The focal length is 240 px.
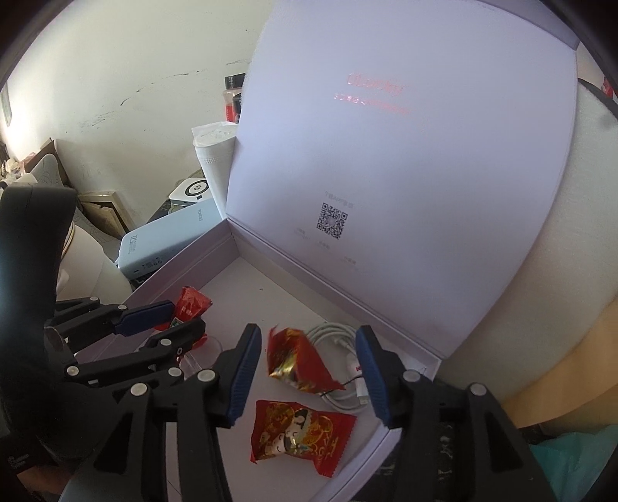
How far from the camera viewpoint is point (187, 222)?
10.29 inches

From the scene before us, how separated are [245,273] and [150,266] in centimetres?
12.6

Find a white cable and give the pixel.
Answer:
(339, 340)

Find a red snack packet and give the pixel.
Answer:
(297, 361)

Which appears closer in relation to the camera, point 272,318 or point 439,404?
point 439,404

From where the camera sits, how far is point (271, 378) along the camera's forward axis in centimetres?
18.1

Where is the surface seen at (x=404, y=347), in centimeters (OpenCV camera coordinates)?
(6.8, 5.6, 15.0)

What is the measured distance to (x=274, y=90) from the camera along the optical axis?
0.450 feet

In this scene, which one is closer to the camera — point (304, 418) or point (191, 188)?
point (304, 418)

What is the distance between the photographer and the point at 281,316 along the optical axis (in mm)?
216

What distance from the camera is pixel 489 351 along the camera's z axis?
0.127 metres

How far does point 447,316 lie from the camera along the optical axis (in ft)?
0.398

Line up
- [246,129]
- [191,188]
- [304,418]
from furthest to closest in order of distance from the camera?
[191,188] > [246,129] > [304,418]

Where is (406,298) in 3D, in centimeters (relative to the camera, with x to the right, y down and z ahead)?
(6.0, 1.9, 13.5)

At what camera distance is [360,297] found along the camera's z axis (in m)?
0.157

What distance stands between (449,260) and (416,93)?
0.298 ft

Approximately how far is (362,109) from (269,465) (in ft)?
0.823

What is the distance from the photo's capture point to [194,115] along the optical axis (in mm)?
332

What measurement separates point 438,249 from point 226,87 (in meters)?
0.327
